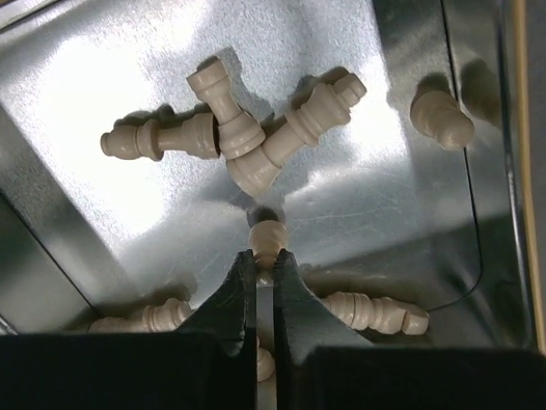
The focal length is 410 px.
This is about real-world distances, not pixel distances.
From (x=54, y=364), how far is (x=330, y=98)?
119 millimetres

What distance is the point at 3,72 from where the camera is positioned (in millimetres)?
141

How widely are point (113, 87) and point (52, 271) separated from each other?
89mm

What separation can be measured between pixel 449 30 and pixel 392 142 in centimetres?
4.2

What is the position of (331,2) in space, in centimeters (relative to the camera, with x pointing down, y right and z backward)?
(-6.6, 1.9, -13.3)

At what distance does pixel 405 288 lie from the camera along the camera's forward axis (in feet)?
0.634

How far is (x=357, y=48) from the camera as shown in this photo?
14.0 cm

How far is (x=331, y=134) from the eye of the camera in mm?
156

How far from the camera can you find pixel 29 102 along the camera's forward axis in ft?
0.481

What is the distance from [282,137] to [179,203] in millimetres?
56

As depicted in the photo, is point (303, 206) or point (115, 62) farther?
point (303, 206)

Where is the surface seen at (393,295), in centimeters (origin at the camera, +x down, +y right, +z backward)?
(4.3, 5.8, -19.5)

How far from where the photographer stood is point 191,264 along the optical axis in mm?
186

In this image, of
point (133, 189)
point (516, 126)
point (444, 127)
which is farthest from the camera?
point (133, 189)

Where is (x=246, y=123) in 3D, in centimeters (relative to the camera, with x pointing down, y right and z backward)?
(-2.8, -0.9, -14.0)

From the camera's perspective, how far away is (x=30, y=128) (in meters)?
0.151

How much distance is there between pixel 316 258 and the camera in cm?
18.5

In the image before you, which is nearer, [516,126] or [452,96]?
[516,126]

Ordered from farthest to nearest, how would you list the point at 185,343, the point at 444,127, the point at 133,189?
the point at 133,189, the point at 444,127, the point at 185,343

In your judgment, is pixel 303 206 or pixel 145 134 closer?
pixel 145 134

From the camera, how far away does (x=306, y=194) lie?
0.554 ft

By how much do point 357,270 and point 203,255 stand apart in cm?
7.1
